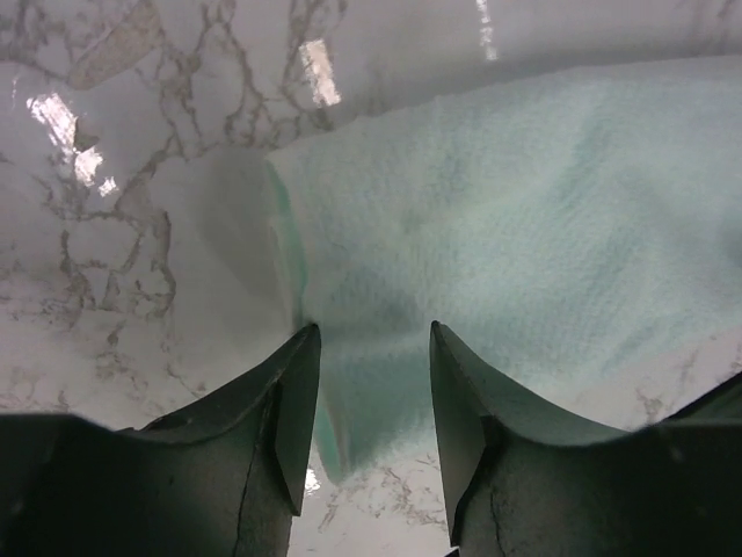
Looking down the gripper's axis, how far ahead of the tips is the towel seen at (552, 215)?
It's 45 millimeters.
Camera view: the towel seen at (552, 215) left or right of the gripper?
Right.
